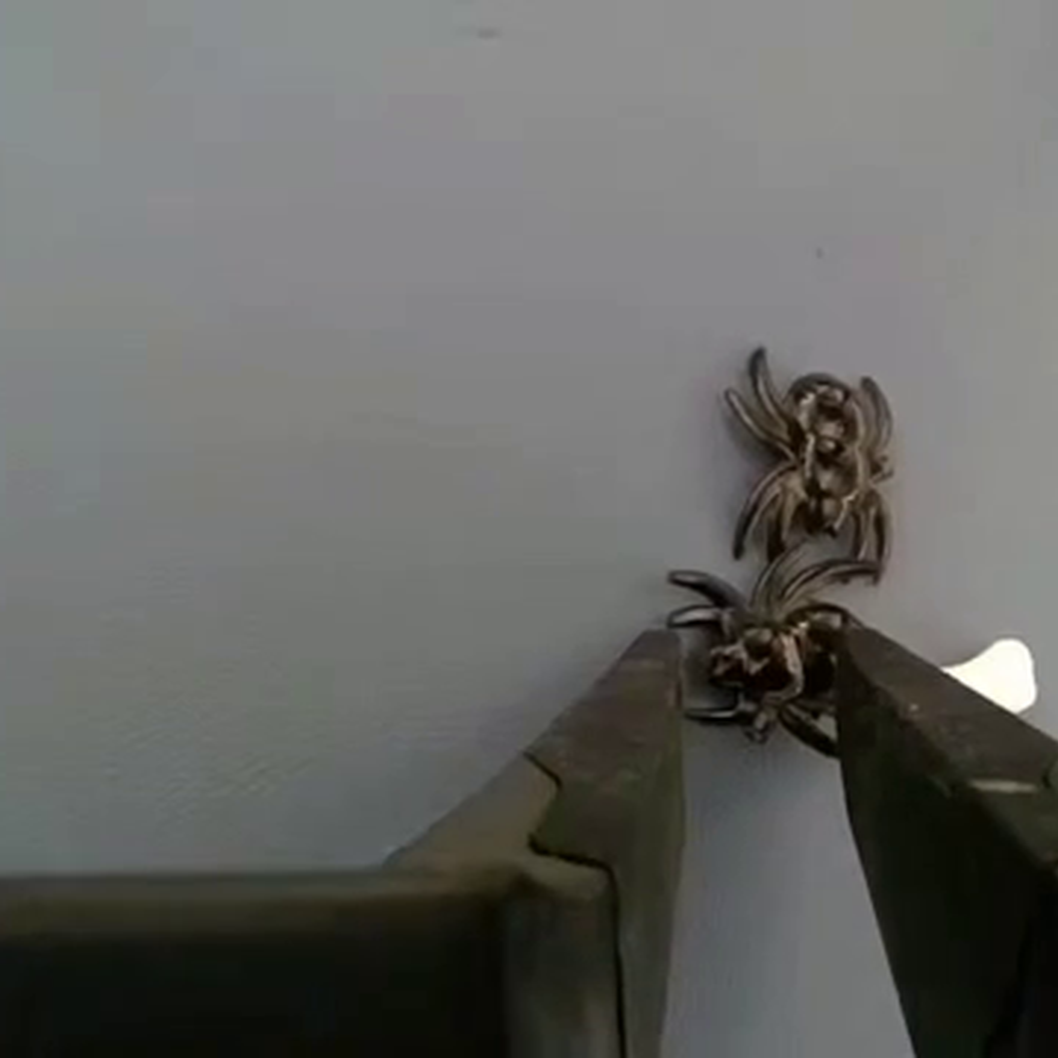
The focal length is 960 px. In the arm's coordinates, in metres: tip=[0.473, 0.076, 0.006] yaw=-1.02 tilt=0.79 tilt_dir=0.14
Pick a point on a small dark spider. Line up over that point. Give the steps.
Small dark spider: pixel (771, 662)
Going straight down, the gripper lands at: (746, 694)
Offset right in the image ≈ 0.003 m
Offset up in the image ≈ 0.003 m
Image right, in the arm's axes = (cos(yaw), sin(yaw)) = (cos(-1.02), sin(-1.02)) = (0.523, -0.852)
Image up, in the arm's axes = (-sin(yaw), cos(yaw)) = (0.852, 0.523)
Move = offset right × image right + offset up × image up = 0.003 × (0.523, -0.852) + 0.003 × (0.852, 0.523) = (0.004, -0.001) m
New position = tip + move = (0.473, 0.076) + (0.004, -0.001) = (0.477, 0.075) m
Length of the move = √(0.004² + (-0.001)²) = 0.004 m
Already lined up (within 0.02 m)? 0.004 < 0.02, so yes
